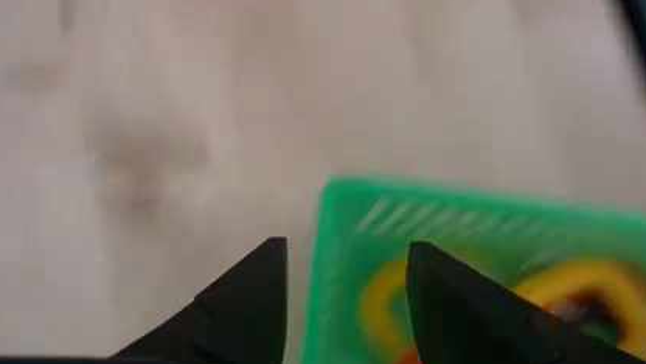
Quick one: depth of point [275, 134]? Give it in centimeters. It's about 20.4 centimeters away.
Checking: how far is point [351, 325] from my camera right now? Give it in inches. 7.3 inches.
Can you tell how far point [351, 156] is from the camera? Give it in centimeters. Depth: 20.7 centimeters.
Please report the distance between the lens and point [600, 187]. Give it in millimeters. 219 millimeters.
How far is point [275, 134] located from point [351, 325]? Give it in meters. roughly 0.080 meters
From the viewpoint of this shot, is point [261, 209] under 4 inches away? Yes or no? No
